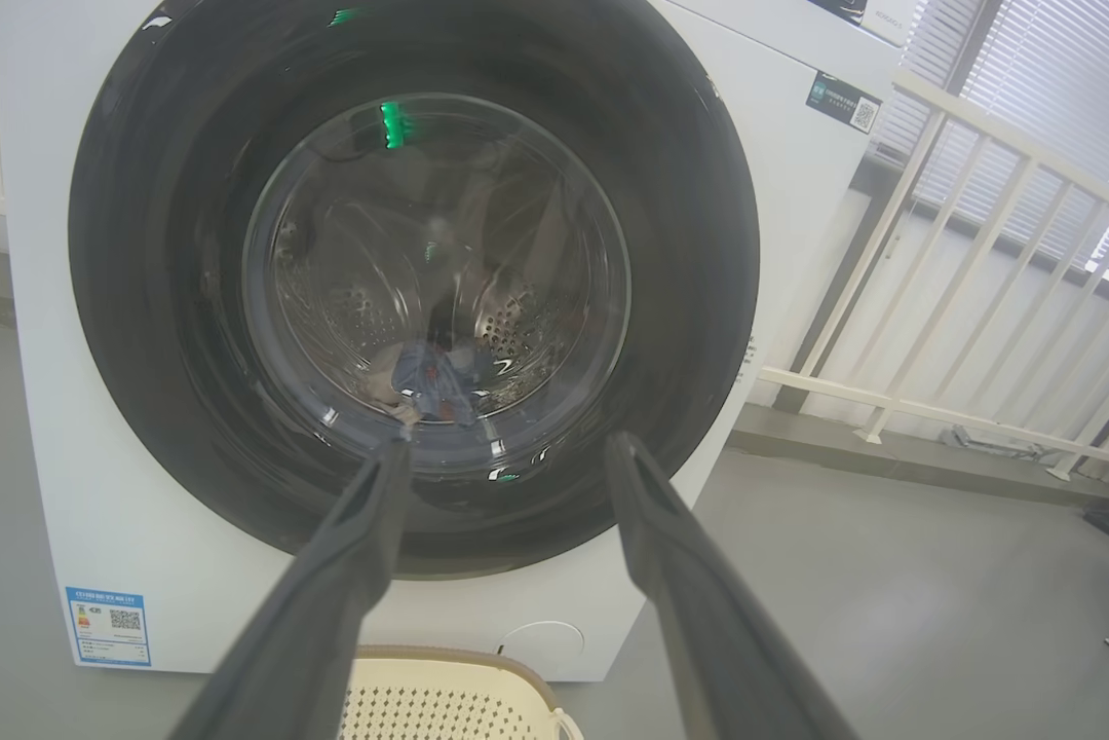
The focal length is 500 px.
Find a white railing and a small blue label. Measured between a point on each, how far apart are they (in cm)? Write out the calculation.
White railing: pixel (954, 109), depth ≈ 119.2 cm
Small blue label: pixel (109, 623), depth ≈ 44.4 cm
Offset in the image plane ≈ 170.5 cm
Depth offset = 119.2 - 44.4 = 74.8 cm
Distance = √(offset in the image plane² + depth offset²) = √(170.5² + 74.8²) = 186.2 cm
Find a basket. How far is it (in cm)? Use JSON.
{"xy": [428, 695], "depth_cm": 46.5}
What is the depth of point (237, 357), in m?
0.365
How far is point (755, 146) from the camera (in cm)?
37.3
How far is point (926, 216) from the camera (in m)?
1.332
